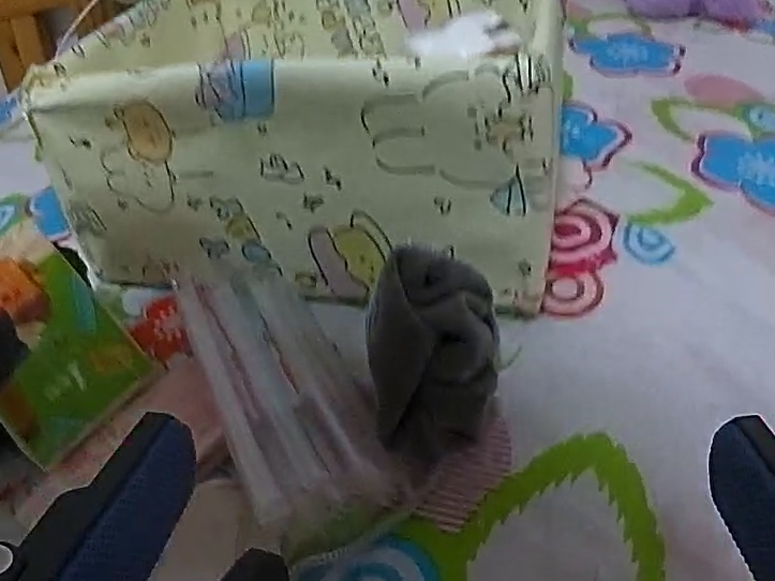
False or true: from the camera, it is false that the rolled dark grey sock at pixel x=436, y=348 is right of the green packet at pixel x=61, y=348?
false
If this photo were rotated 180 degrees, would the rolled dark grey sock at pixel x=436, y=348 end up to the left or right of the green packet at pixel x=61, y=348?
left
